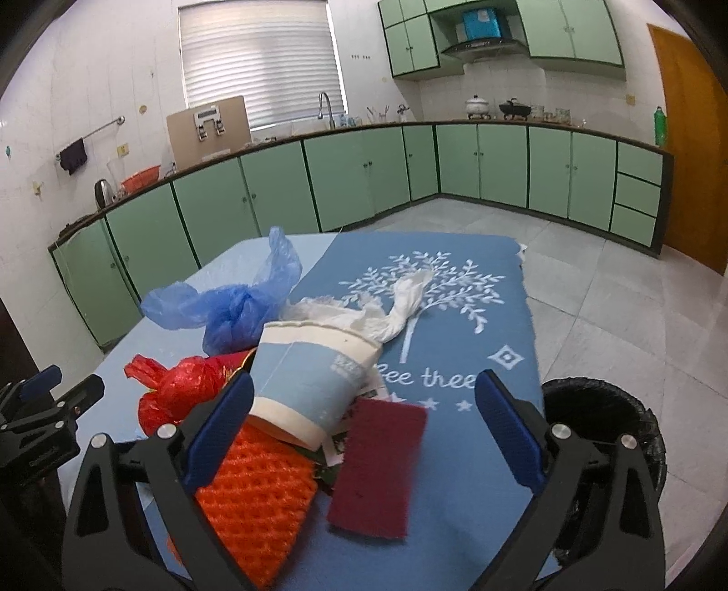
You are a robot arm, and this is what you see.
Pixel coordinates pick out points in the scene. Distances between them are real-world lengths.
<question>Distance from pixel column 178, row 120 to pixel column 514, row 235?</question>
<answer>Approx. 2.288 m</answer>
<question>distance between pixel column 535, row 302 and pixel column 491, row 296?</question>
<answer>Approx. 0.945 m</answer>
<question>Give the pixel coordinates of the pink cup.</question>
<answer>I can't see the pink cup here.</answer>
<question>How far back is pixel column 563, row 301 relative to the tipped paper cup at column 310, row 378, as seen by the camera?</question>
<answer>Approx. 0.861 m</answer>
